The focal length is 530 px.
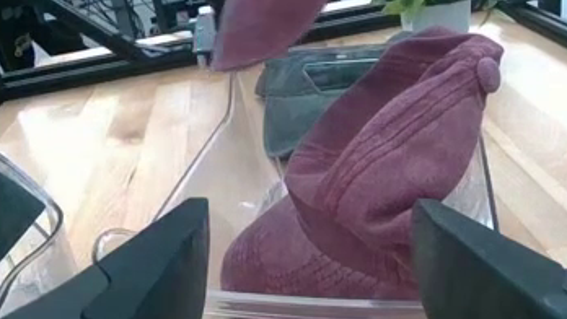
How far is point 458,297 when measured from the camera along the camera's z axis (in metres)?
0.089

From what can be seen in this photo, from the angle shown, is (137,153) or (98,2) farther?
(98,2)

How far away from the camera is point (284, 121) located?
0.499 m

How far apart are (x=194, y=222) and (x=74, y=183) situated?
0.460 meters

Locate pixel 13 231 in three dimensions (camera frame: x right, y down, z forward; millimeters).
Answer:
(-136, 36, 260)

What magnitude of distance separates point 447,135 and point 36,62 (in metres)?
0.815

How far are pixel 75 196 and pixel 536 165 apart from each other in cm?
40.0

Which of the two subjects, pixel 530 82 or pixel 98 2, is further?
pixel 98 2

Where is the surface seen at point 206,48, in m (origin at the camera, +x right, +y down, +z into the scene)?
(-0.111, -0.159, 0.744)

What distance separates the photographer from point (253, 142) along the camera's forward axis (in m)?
0.528

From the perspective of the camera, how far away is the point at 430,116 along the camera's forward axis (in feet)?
0.767

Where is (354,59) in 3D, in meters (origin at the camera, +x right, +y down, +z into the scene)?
(0.069, -0.098, 0.517)

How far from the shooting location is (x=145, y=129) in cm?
59.4

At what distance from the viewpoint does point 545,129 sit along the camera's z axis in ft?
1.523

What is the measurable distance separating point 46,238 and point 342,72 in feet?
1.045

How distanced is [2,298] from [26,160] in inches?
15.11

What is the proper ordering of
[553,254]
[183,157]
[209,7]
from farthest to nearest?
[209,7] → [183,157] → [553,254]

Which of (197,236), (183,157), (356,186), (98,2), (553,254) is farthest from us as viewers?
(98,2)

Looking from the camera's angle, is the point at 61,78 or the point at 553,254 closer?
the point at 553,254

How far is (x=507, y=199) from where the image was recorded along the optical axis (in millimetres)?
390

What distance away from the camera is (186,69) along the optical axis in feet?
2.496

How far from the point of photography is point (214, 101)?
63.6 cm

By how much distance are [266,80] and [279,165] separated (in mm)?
138
